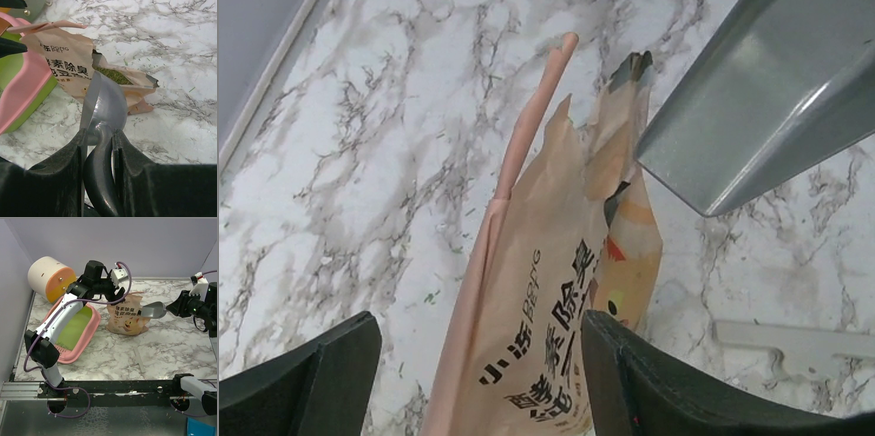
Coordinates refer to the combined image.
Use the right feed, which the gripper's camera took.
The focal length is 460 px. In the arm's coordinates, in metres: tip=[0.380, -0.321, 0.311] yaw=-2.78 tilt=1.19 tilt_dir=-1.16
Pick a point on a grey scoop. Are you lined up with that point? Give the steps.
Grey scoop: pixel (763, 105)
Where the gripper would land if lowered straight down: (491, 336)
Error right in the image ≈ 0.120 m
Error up in the image ≈ 0.100 m
Image right, in the arm's axes = (cos(yaw), sin(yaw)) = (cos(-2.78), sin(-2.78)) = (-0.935, -0.354)
Image up, in the arm's axes = (-sin(yaw), cos(yaw)) = (0.354, -0.935)
Move = error right × image right + error up × image up = 0.120 × (-0.935, -0.354) + 0.100 × (0.354, -0.935) = (-0.077, -0.136) m
Target = tip + move = (0.380, -0.321) + (-0.077, -0.136) = (0.303, -0.457) m
Length of the move = √((-0.077)² + (-0.136)²) = 0.156 m
Lined up (within 0.02 m)? 0.156 ≥ 0.02, so no
